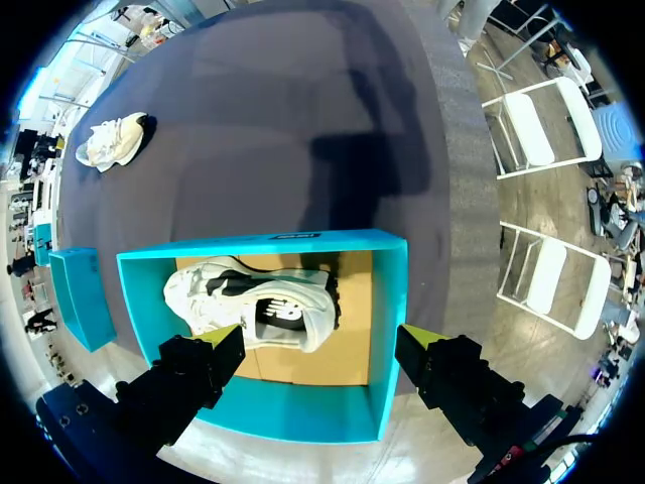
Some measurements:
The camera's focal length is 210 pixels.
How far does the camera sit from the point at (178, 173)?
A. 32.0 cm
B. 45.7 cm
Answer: A
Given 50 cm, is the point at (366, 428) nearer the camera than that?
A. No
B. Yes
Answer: B
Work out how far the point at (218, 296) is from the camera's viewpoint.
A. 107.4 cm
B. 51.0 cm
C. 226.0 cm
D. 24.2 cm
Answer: D
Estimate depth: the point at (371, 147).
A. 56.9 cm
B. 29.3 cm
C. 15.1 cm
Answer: B
